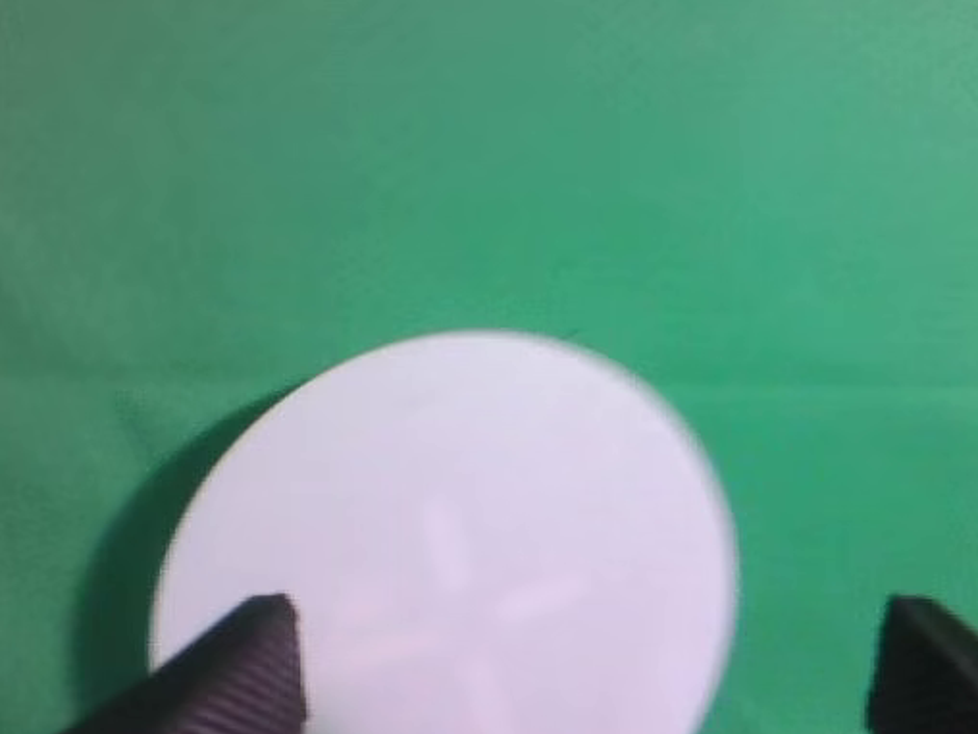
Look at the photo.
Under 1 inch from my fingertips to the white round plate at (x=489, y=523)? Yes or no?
No
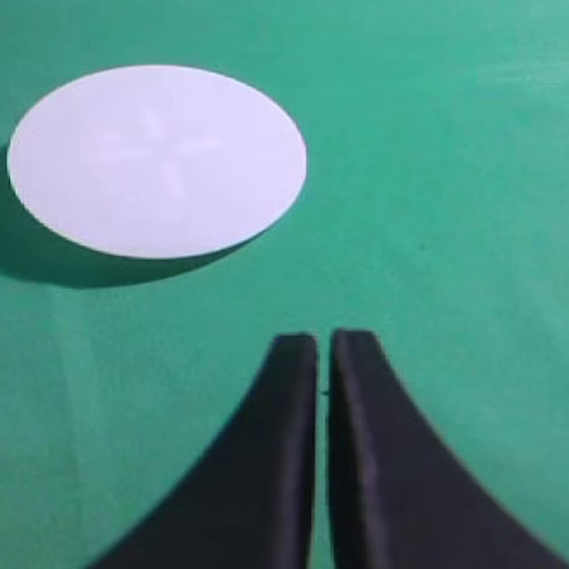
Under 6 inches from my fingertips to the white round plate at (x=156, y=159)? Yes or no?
No
